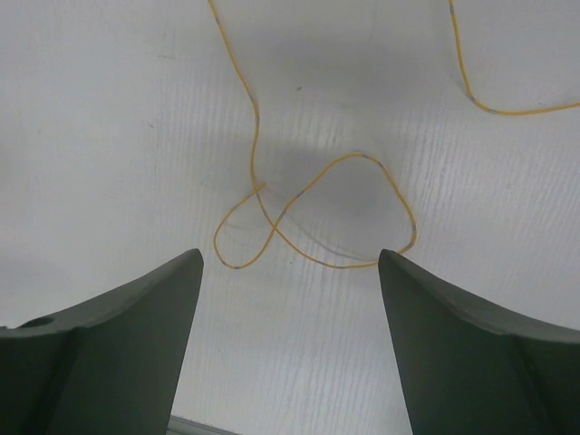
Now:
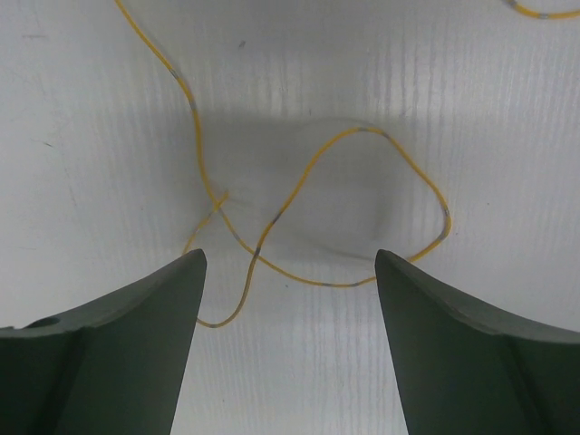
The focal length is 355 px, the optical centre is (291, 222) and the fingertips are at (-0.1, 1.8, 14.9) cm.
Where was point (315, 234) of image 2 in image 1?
[320, 223]
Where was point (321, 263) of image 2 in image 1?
[320, 246]
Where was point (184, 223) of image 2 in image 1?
[229, 199]
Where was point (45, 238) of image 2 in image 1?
[126, 191]
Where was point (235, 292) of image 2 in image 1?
[255, 248]
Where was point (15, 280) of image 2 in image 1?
[93, 218]
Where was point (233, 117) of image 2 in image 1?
[281, 133]
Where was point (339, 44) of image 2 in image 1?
[362, 101]
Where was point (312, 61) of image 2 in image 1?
[342, 107]
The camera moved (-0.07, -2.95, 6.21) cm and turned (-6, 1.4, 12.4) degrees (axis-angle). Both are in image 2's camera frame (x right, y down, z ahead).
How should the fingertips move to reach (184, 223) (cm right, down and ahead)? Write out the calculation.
In image 1: (229, 199)
Lens distortion: small
Corrected for the turn = (229, 199) rotated by (6, -1.4, -12.4) degrees = (212, 176)
Shift in y = 176 - 223 = -47 px
Pixels from centre = 176 - 222 = -46 px
Depth = (focal length · move down - pixels from centre · move ahead) / shift = (355 · (-2.95) - (-46) · 6.21) / (-47) = (-1047.25 - (-285.66)) / (-47) = -761.59 / (-47) = 16.2 cm
Right of the camera = (x - centre x) · depth / focal length = (184 - 291) · 16.2 / 355 = -4.9 cm
Down from the camera = (y - centre y) · depth / focal length = (223 - 222) · 16.2 / 355 = 0.0 cm
Offset = (right, down, depth) - fingertips = (-4.9, 0.0, 16.2) - (-0.1, 1.8, 14.9) = (-4.8, -1.8, 1.3) cm
Would closing now pinch that exact spot? no
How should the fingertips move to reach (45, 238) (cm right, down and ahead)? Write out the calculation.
In image 1: (126, 191)
Lens distortion: small
Corrected for the turn = (126, 191) rotated by (6, -1.4, -12.4) degrees = (107, 191)
Shift in x = 107 - 45 = 62 px
Pixels from centre = 107 - 291 = -184 px
Depth = (focal length · move right - pixels from centre · move ahead) / shift = (355 · (-0.07) - (-184) · 6.21) / 62 = (-24.85 - (-1142.64)) / 62 = 1117.79 / 62 = 18.0 cm
Right of the camera ≈ -12.6 cm
Down from the camera ≈ 0.9 cm
Offset = (right, down, depth) - fingertips = (-12.6, 0.9, 18.0) - (-0.1, 1.8, 14.9) = (-12.5, -0.9, 3.1) cm
Would closing now pinch that exact spot? no
